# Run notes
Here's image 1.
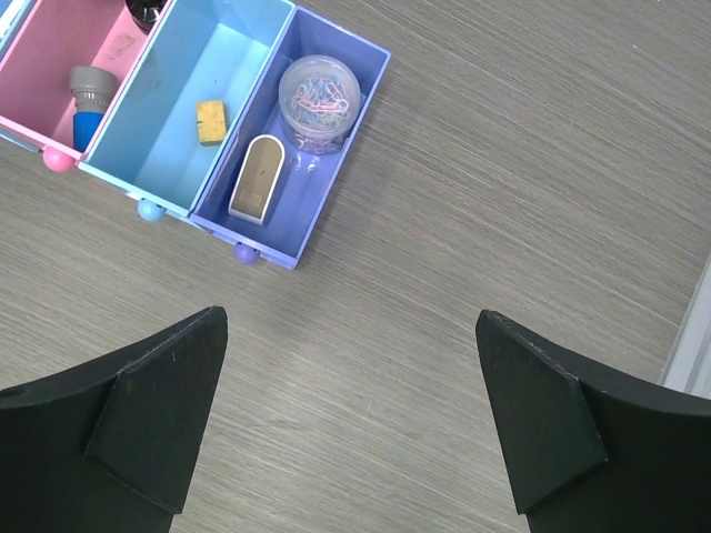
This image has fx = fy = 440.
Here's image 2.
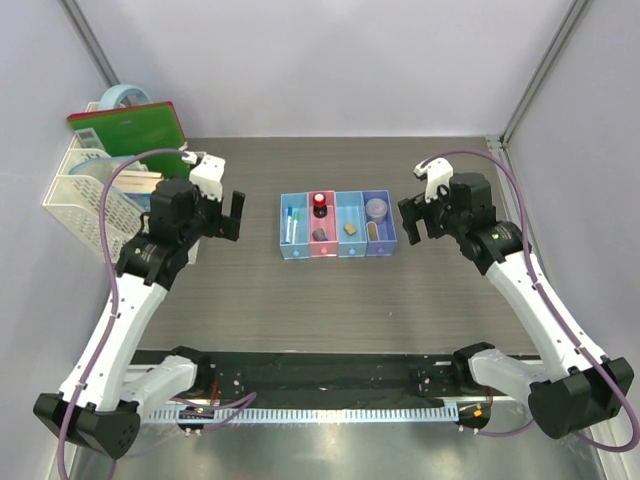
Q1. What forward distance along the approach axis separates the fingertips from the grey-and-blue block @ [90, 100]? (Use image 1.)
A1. 22 cm

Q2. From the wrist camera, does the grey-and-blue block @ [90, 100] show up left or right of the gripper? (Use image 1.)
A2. Left

